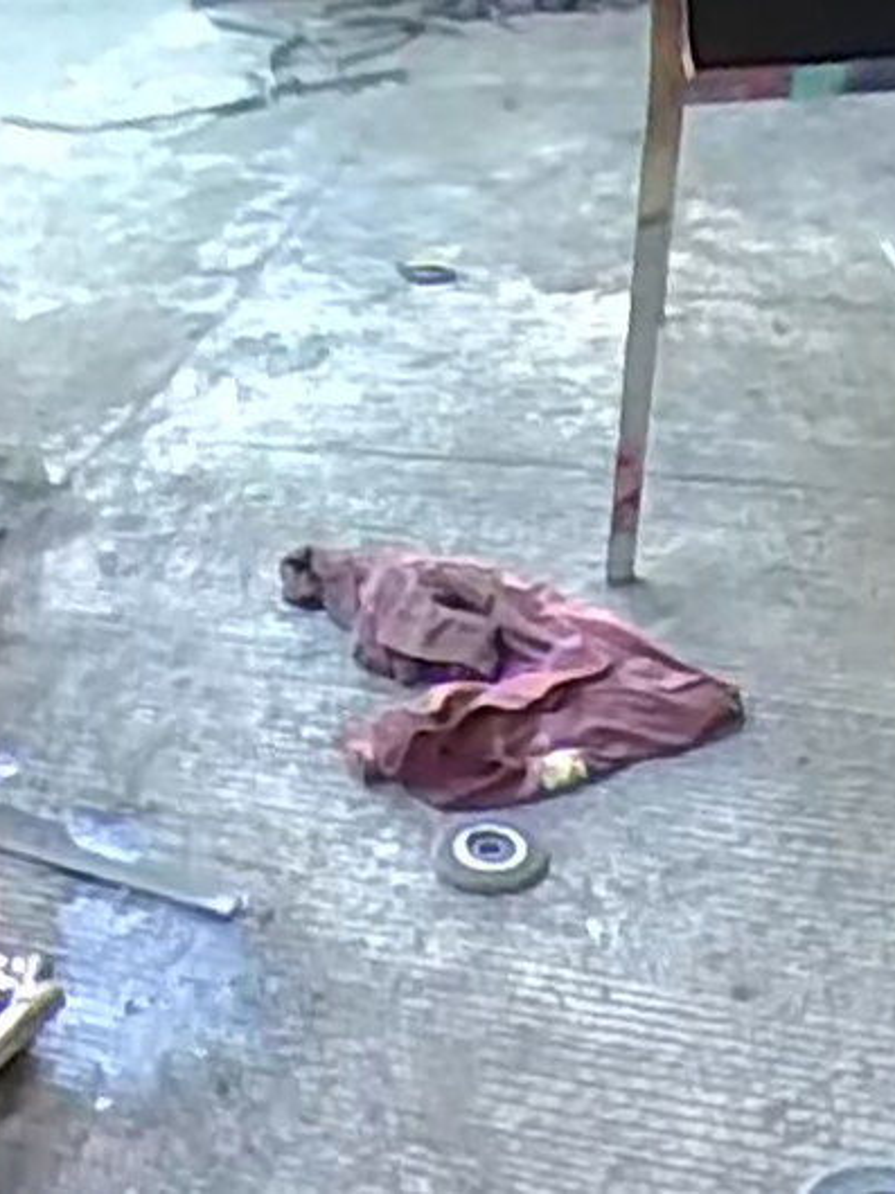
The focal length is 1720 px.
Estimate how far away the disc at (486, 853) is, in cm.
123.7
